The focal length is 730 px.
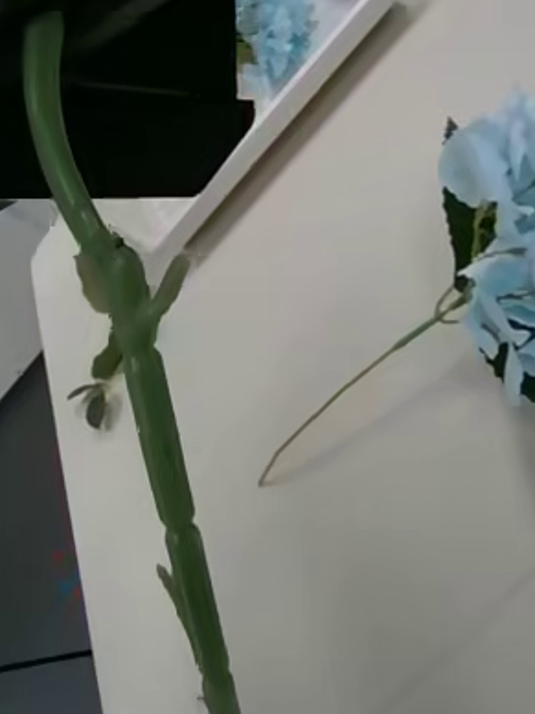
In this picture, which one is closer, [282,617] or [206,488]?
[282,617]

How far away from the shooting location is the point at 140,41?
13.0 centimetres

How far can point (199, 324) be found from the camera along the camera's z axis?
0.634m

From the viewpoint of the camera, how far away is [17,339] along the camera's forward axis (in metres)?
2.929

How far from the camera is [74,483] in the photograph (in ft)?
2.173

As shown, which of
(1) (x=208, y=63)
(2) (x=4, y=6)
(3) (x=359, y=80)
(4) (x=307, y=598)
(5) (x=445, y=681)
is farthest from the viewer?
(3) (x=359, y=80)

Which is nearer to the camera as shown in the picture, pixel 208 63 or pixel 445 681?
pixel 208 63

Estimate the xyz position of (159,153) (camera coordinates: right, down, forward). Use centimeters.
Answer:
(-2.0, -3.8, 13.5)

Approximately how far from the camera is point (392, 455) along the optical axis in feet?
1.361

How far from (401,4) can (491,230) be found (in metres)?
0.395

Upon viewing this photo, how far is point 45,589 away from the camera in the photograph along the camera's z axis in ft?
7.059

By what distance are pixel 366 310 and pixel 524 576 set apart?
0.708 feet

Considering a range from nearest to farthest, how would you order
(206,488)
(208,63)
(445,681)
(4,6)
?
(4,6)
(208,63)
(445,681)
(206,488)

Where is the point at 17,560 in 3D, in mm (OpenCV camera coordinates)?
(-820, 667, 2355)

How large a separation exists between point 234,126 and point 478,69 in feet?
1.465

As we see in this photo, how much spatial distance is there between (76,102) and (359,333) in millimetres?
370

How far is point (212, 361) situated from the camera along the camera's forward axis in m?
0.593

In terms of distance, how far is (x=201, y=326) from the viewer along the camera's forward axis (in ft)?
2.072

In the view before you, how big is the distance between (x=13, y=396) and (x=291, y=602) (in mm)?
2800

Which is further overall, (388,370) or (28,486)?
(28,486)

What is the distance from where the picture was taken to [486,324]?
0.309m

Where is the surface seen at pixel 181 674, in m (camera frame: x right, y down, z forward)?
(-0.055, 0.201, 0.451)
